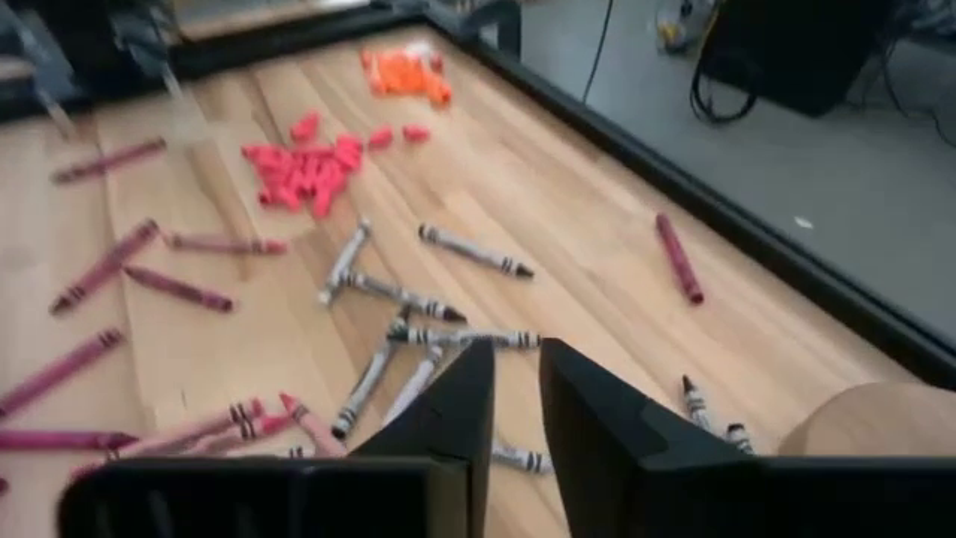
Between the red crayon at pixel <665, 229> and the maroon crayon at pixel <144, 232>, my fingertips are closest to the red crayon.
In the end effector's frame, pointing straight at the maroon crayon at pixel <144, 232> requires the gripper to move down.
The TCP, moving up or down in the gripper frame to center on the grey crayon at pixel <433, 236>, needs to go 4.6cm down.
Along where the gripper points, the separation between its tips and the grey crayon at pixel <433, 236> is 24.5cm.
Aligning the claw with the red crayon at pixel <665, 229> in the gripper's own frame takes 12.9cm right and 4.1cm down.
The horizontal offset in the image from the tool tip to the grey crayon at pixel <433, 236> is 4.2cm left.
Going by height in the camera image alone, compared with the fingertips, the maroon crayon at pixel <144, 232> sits higher.
